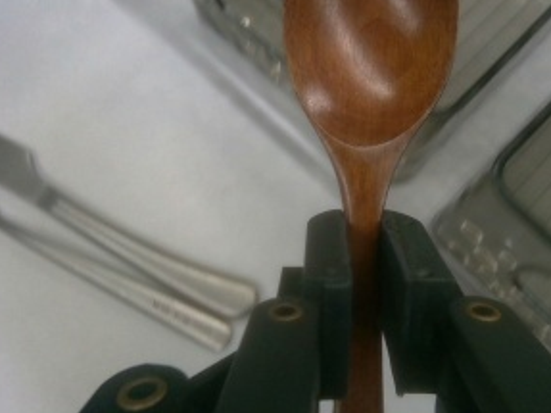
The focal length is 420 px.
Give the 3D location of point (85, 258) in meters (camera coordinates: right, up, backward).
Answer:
(-0.089, -0.025, -0.208)

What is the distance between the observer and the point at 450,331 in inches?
2.53

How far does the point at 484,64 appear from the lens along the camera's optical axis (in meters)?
0.213

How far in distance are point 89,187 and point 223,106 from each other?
0.255 feet

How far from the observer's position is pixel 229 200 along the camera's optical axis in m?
0.209

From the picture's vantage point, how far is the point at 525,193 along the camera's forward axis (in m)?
0.193

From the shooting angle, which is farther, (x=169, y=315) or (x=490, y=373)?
(x=169, y=315)

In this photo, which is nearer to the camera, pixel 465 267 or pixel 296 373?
pixel 296 373

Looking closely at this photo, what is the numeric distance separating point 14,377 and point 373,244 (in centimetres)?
19.0

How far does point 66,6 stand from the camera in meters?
0.248

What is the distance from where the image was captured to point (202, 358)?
19.2 centimetres

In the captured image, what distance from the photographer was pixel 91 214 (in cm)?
21.3

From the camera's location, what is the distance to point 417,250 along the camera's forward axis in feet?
0.249

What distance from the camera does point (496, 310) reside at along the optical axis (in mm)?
65

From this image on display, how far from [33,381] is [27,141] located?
0.384 ft

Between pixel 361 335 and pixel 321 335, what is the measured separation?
0.020 metres

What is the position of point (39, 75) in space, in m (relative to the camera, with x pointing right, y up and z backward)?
(-0.124, 0.069, -0.238)

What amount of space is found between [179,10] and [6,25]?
0.309 ft

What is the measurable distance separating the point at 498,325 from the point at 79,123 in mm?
223

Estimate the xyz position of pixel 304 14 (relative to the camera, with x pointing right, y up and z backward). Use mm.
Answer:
(6, 38, -83)

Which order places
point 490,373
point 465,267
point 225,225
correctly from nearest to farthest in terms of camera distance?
point 490,373, point 465,267, point 225,225

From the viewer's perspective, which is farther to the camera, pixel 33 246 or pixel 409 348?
pixel 33 246

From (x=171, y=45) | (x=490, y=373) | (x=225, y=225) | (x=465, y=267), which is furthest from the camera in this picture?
(x=171, y=45)
